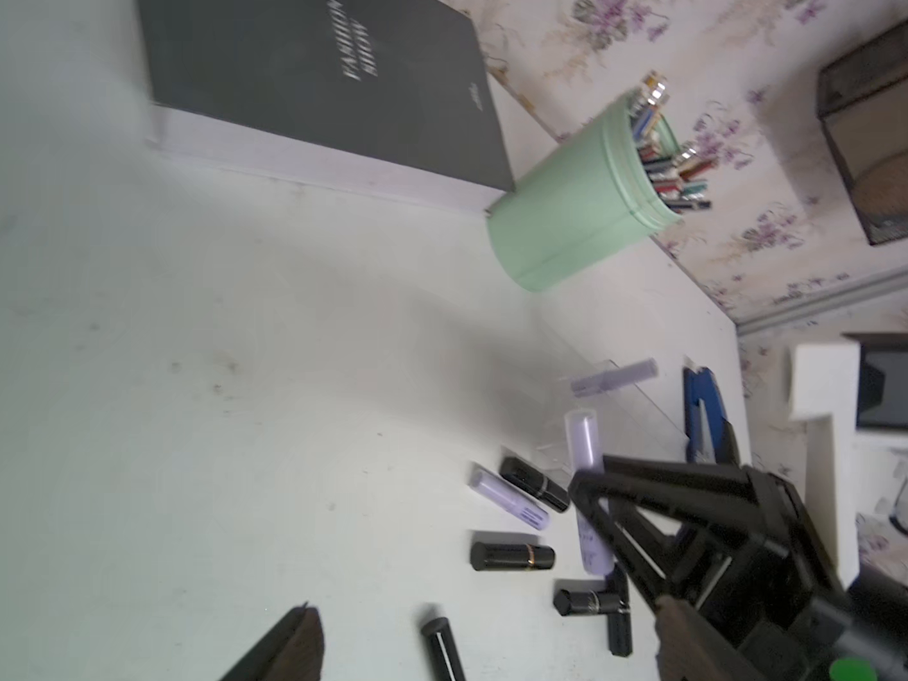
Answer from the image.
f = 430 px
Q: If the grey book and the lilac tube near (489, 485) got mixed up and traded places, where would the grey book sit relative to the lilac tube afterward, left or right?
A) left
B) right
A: B
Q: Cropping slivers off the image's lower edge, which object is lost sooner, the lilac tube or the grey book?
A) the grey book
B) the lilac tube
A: B
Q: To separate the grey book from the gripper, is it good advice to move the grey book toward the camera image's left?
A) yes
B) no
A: A
